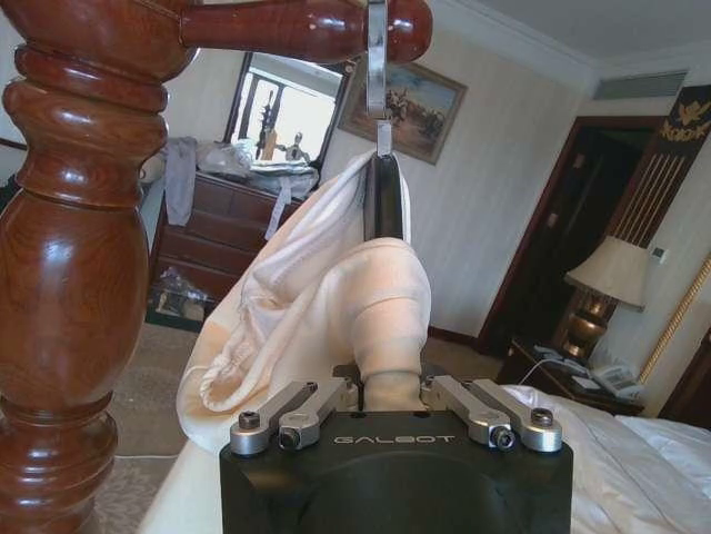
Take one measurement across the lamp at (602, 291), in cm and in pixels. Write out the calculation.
Real size ~ 55.7 cm
Edges: (569, 323), (646, 252)
Size in the image = sqrt((646 - 569)**2 + (323 - 252)**2) = 105 px
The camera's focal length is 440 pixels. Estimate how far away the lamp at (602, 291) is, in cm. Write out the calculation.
Depth = focal length * real size / size in the image = 440 * 55.7 / 105 = 233.4 cm
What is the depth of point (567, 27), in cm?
290.4
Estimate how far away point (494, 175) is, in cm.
352.3
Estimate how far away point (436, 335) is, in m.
3.849
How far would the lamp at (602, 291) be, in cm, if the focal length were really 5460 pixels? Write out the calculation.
Depth = focal length * real size / size in the image = 5460 * 55.7 / 105 = 2896.4 cm
